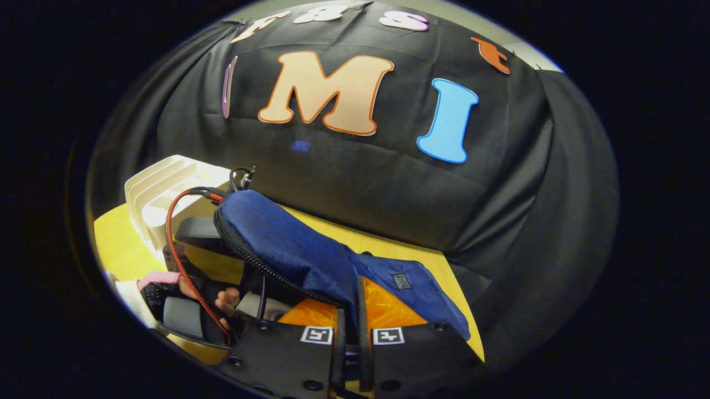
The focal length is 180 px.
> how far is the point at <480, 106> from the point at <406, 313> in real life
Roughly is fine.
About 0.63 m apart.
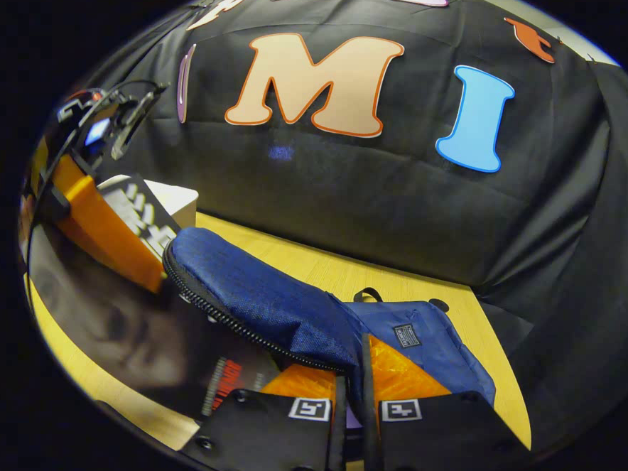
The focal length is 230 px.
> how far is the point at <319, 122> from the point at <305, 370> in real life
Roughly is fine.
About 0.50 m apart.
